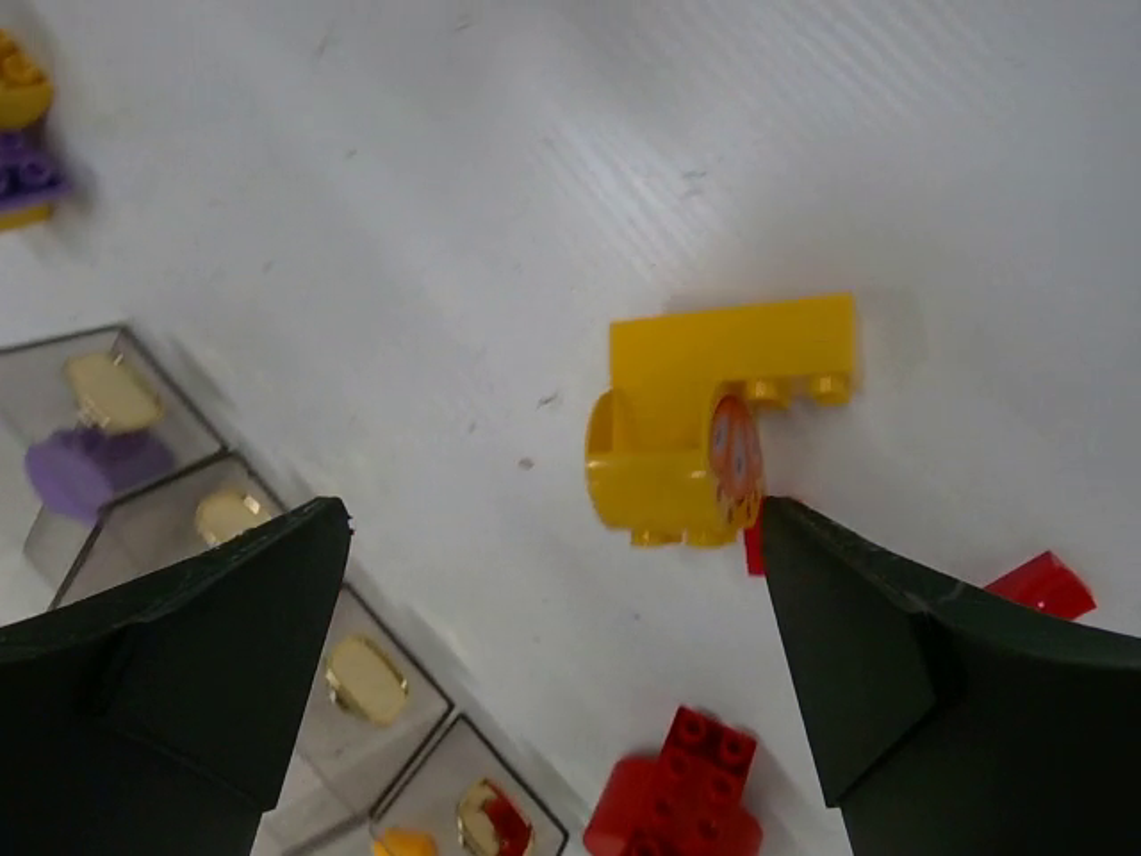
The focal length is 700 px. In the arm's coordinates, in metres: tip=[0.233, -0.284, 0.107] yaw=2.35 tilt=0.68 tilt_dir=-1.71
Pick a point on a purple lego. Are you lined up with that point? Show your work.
Purple lego: pixel (81, 468)
Where the gripper would land if lowered vertically: (603, 465)
Offset right in the picture ≈ -0.269 m
Offset up in the picture ≈ -0.055 m
Picture right, in the arm's axes = (cos(yaw), sin(yaw)) = (cos(2.35), sin(2.35)) = (-0.703, 0.711)
Picture up, in the arm's axes = (-sin(yaw), cos(yaw)) = (-0.711, -0.703)
Move = offset right * picture right + offset up * picture up = -0.269 * (-0.703, 0.711) + (-0.055) * (-0.711, -0.703) = (0.228, -0.153) m
Goal = tip + move = (0.233, -0.284) + (0.228, -0.153) = (0.461, -0.437) m
Length of the move = sqrt(0.228^2 + (-0.153)^2) = 0.275 m
Lined up (within 0.02 m)? 0.275 >= 0.02, so no
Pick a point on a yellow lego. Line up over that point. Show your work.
Yellow lego: pixel (674, 471)
Where the gripper would land if lowered vertically: (603, 465)
Offset right in the picture ≈ 0.018 m
Offset up in the picture ≈ 0.002 m
Picture right, in the arm's axes = (cos(yaw), sin(yaw)) = (cos(2.35), sin(2.35)) = (-0.703, 0.711)
Picture up, in the arm's axes = (-sin(yaw), cos(yaw)) = (-0.711, -0.703)
Move = offset right * picture right + offset up * picture up = 0.018 * (-0.703, 0.711) + 0.002 * (-0.711, -0.703) = (-0.014, 0.011) m
Goal = tip + move = (0.233, -0.284) + (-0.014, 0.011) = (0.219, -0.273) m
Length of the move = sqrt((-0.014)^2 + 0.011^2) = 0.018 m
Lined up to begin with (within 0.02 m)? 0.018 < 0.02, so yes
